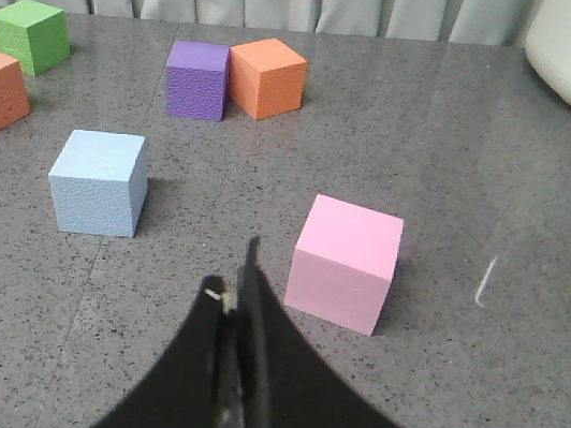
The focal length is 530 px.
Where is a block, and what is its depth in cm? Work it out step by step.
Location: (349, 241)
Edges: (325, 318), (362, 207)
Span in the image = sqrt((362 - 325)^2 + (318 - 207)^2) = 117 px
Physical span: about 8.1 cm
Depth = focal length * physical span / span in the image = 530 * 8.1 / 117 = 36.7 cm
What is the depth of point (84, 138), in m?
0.425
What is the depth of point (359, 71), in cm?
66.9
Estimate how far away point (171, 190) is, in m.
0.471
